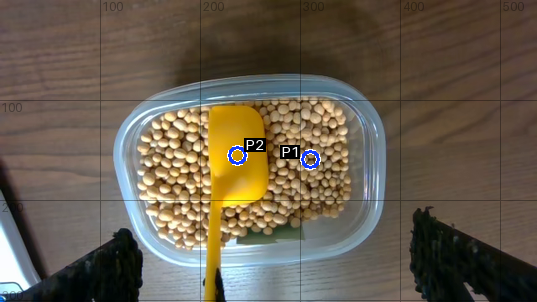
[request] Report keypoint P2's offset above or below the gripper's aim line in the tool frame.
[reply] 0.3 centimeters up
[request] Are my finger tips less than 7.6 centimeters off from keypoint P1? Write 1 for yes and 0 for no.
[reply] 0
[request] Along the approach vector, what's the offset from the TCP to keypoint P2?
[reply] around 6.9 centimeters
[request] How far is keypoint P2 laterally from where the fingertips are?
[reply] 1.7 centimeters left
